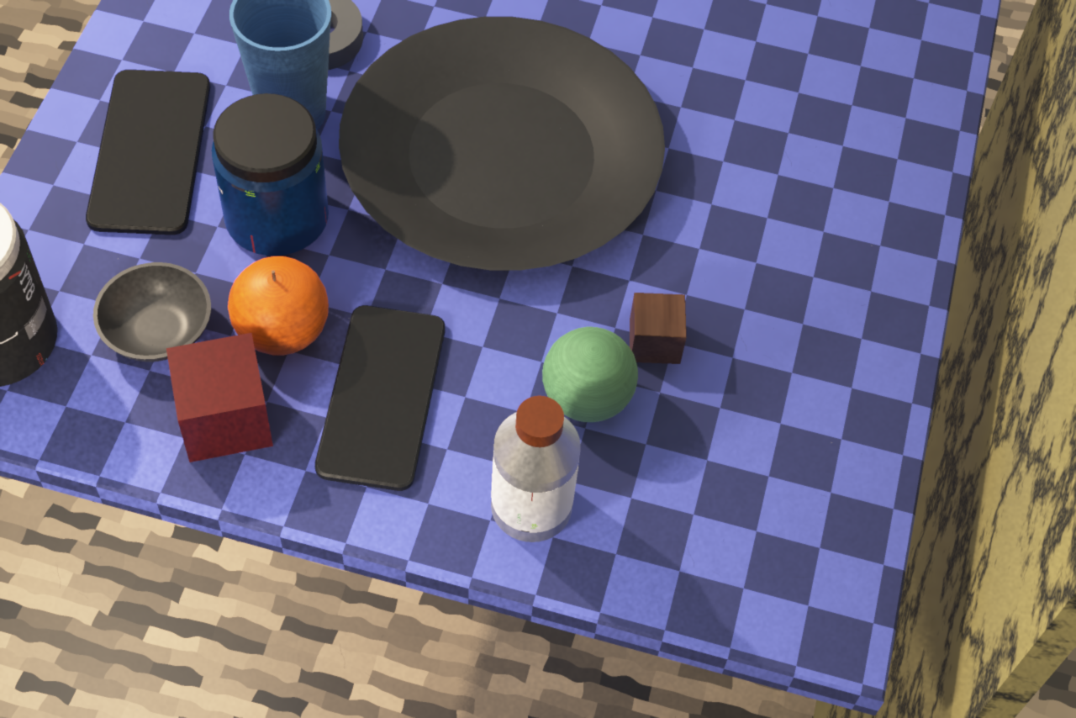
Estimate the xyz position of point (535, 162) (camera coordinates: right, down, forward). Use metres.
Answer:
(-0.002, -0.153, 1.281)

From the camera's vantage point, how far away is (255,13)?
1.236 meters

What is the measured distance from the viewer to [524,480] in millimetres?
1041

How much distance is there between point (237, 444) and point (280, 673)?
31.83 inches

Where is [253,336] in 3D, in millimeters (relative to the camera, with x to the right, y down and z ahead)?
(-198, -15, 1143)

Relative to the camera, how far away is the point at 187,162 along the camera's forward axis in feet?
4.133

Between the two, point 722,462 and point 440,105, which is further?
point 440,105

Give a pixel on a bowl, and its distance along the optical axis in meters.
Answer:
[151, 310], 1.192 meters

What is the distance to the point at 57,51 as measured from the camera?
7.704 ft

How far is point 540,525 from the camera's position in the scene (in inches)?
42.99

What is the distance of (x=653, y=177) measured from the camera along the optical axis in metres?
1.253

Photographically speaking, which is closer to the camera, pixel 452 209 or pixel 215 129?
pixel 215 129

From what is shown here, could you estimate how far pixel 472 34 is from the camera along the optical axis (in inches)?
52.26

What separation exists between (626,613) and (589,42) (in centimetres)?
48.4

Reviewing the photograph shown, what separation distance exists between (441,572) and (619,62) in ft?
1.490

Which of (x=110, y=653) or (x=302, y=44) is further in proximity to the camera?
(x=110, y=653)

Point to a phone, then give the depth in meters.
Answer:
[149,152], 1.263 meters

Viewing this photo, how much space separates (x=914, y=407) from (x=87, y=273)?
61.1 centimetres

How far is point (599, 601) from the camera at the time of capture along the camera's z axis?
1093 mm
